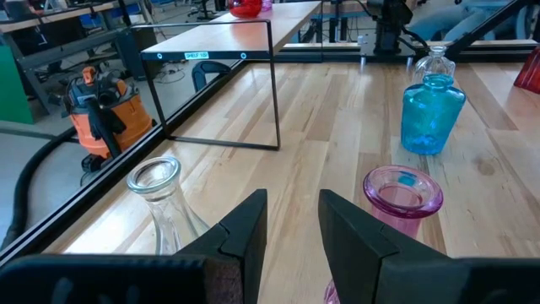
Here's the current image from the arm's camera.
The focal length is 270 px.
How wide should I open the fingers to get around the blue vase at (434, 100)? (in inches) 2.7 in
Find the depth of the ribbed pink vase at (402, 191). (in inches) 5.1 in
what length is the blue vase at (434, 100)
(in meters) 0.104 m
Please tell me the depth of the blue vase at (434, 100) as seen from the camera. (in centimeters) 33.2 cm
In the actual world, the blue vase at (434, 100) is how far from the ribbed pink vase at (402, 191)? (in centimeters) 25.7 cm
